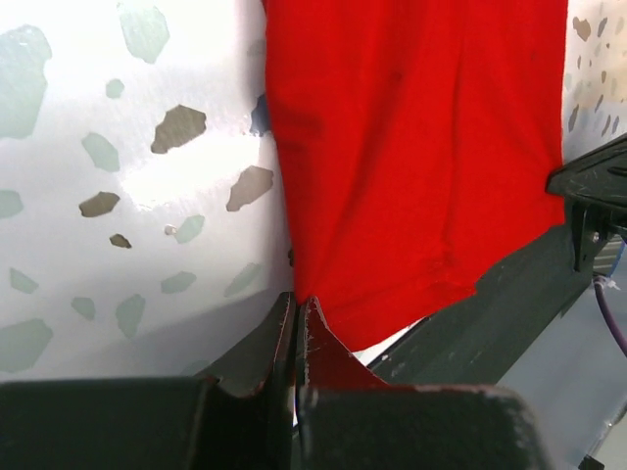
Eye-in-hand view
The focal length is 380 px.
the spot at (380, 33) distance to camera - 5.8 inches.
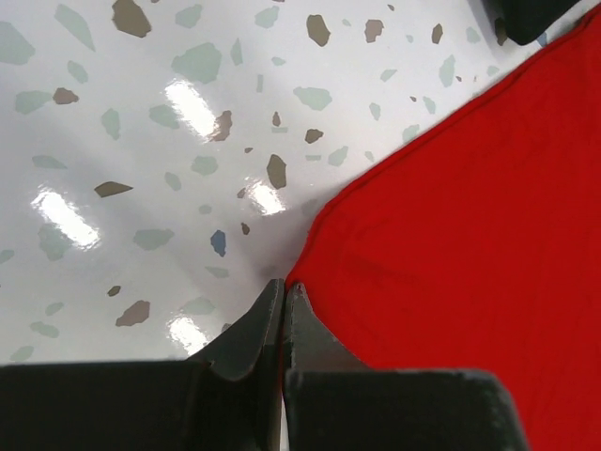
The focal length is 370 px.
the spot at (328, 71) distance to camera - 9.1 inches.
